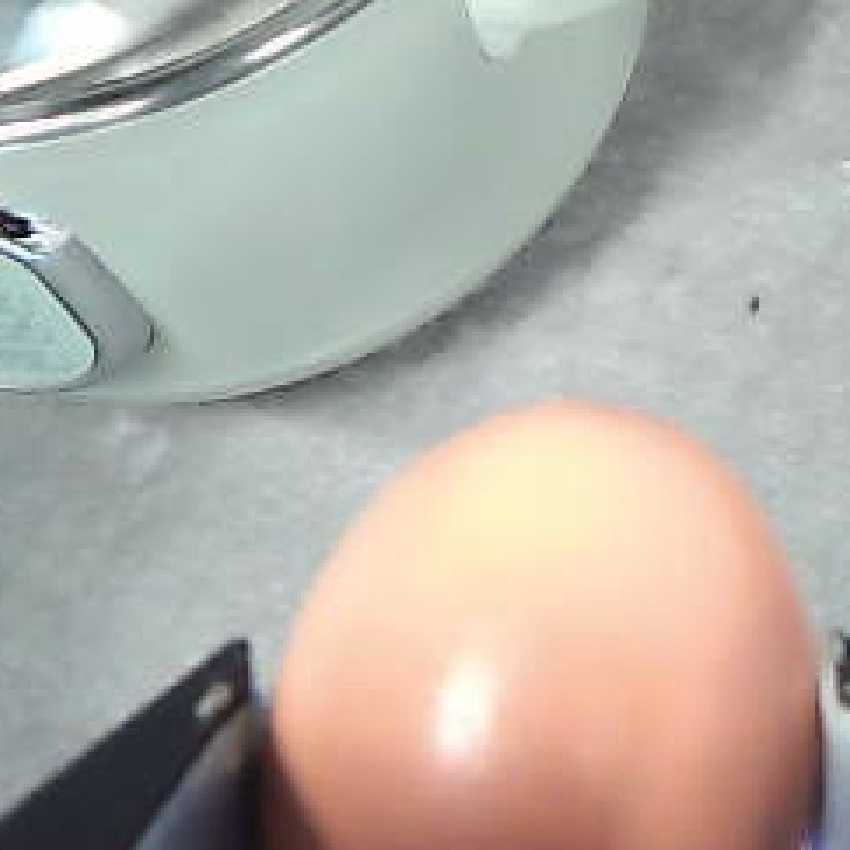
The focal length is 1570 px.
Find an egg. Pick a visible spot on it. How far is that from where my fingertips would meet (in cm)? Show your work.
Where the fingertips would meet: at (533, 681), depth ≈ 13.4 cm
Egg: at (543, 732), depth ≈ 10.5 cm
Ahead = object depth − fingertip depth = 10.5 − 13.4 = -2.9 cm
Right of the fingertips ≈ 0.1 cm
Down from the fingertips ≈ -0.2 cm
Total distance = √(ahead² + right² + down²) = √((-2.9)² + 0.1² + (-0.2)²) = 2.9 cm
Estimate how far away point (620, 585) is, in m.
0.11
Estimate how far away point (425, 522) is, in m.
0.12
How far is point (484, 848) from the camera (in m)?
0.10
